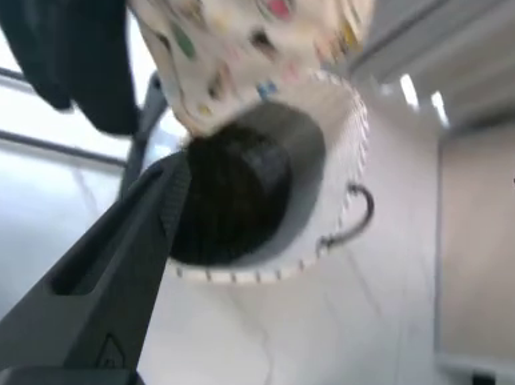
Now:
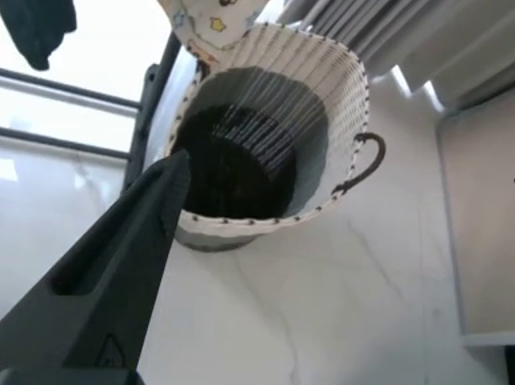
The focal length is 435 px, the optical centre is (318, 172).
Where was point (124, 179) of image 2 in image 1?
[121, 186]
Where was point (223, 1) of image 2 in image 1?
[218, 88]
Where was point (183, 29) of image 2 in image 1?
[179, 97]
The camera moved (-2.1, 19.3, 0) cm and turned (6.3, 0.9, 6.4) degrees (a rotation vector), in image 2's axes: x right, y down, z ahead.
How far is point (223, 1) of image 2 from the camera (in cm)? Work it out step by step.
Match in image 1: (218, 88)
Lens distortion: small
Without the rotation = (218, 88) rotated by (-6.3, -0.9, -6.4) degrees = (206, 148)
Parallax in y = 148 - 1 = 147 px
Pixels from centre = 148 - 172 = -24 px
Depth = (focal length * move down - pixels from centre * move ahead) / parallax = (435 * 19.3 - (-24) * 0) / 147 = (8395.5 - 0) / 147 = 8395.5 / 147 = 57.1 cm
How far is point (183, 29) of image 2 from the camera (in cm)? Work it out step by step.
Match in image 1: (179, 97)
Lens distortion: small
Without the rotation = (179, 97) rotated by (-6.3, -0.9, -6.4) degrees = (168, 161)
Parallax in y = 161 - 29 = 132 px
Pixels from centre = 161 - 172 = -11 px
Depth = (focal length * move down - pixels from centre * move ahead) / parallax = (435 * 19.3 - (-11) * 0) / 132 = (8395.5 - 0) / 132 = 8395.5 / 132 = 63.6 cm
